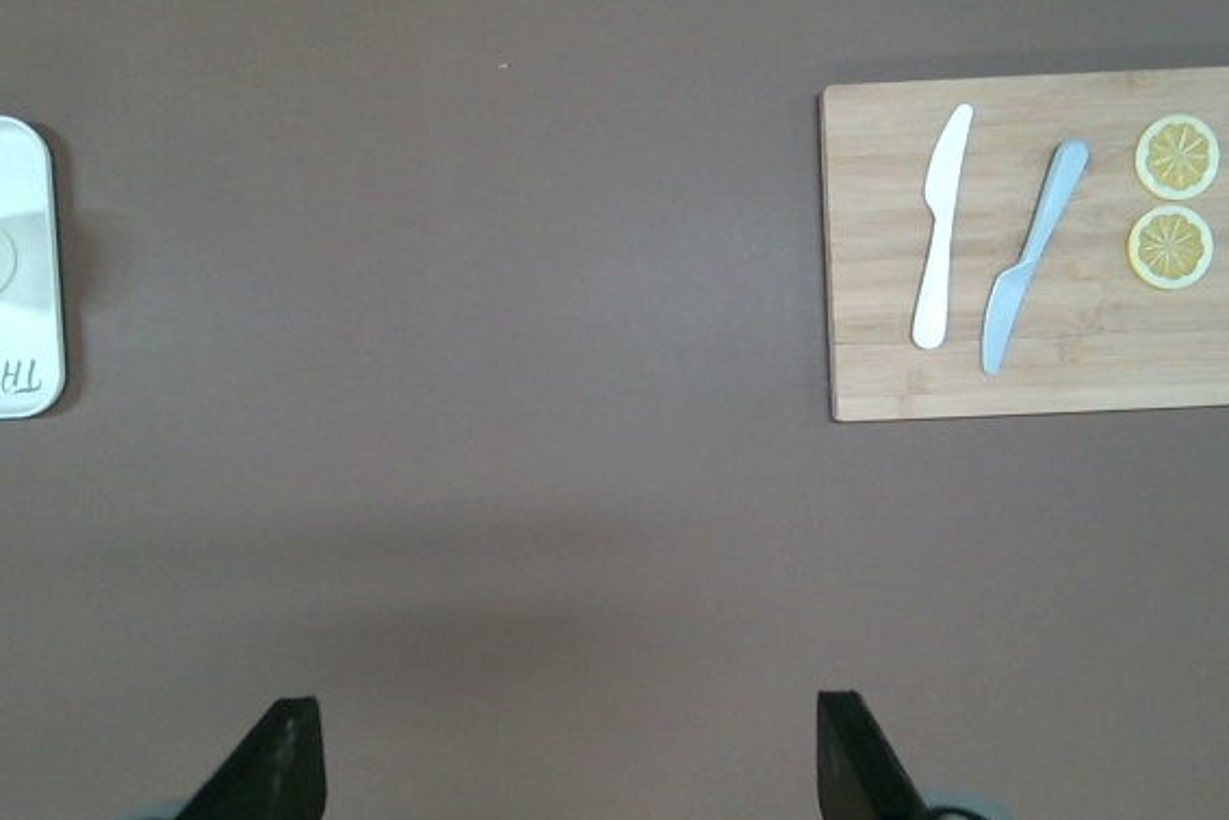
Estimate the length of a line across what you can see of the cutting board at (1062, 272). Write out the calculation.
True size ≈ 23.7 cm
Endpoints: (1054, 77), (1069, 410)
Size in pixels = √((1069 − 1054)² + (410 − 77)²) = 333 px
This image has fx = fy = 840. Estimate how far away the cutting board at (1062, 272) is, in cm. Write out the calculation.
Distance = focal length × true size ÷ size in pixels = 840 × 23.7 ÷ 333 = 59.8 cm
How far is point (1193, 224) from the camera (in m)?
0.59
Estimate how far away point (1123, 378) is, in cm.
59.6
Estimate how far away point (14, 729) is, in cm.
63.2
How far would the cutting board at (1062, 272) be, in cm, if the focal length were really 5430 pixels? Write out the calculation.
Distance = focal length × true size ÷ size in pixels = 5430 × 23.7 ÷ 333 = 386.5 cm
